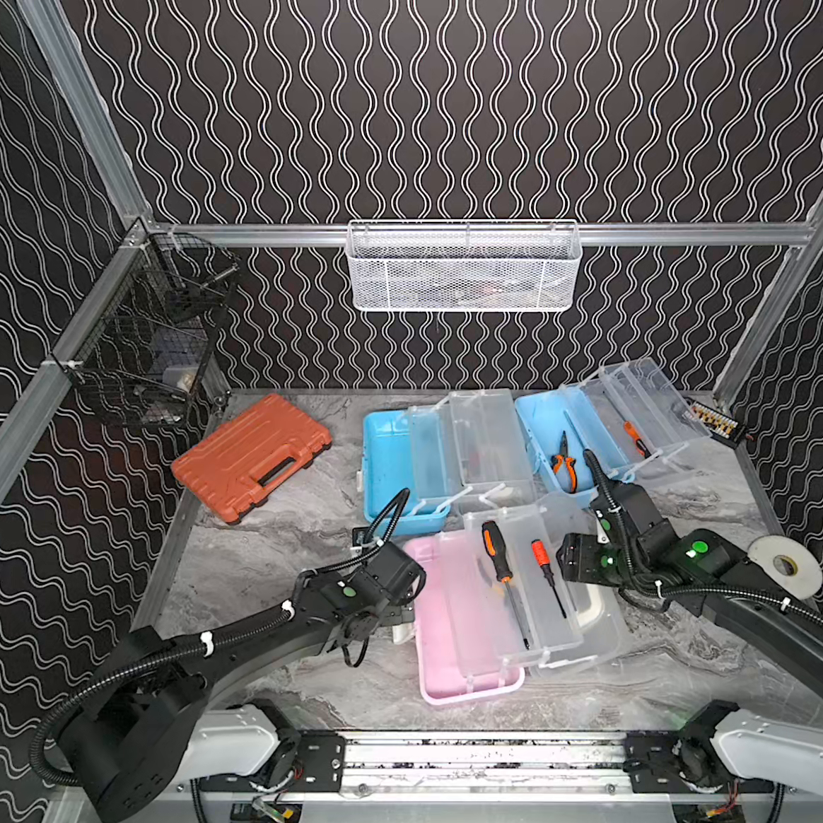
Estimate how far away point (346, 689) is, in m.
0.826
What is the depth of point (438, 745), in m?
0.787
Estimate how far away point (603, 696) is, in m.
0.823
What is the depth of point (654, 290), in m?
1.063
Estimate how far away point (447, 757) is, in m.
0.776
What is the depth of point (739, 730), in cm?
62.6
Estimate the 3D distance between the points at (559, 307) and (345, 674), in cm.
71.4
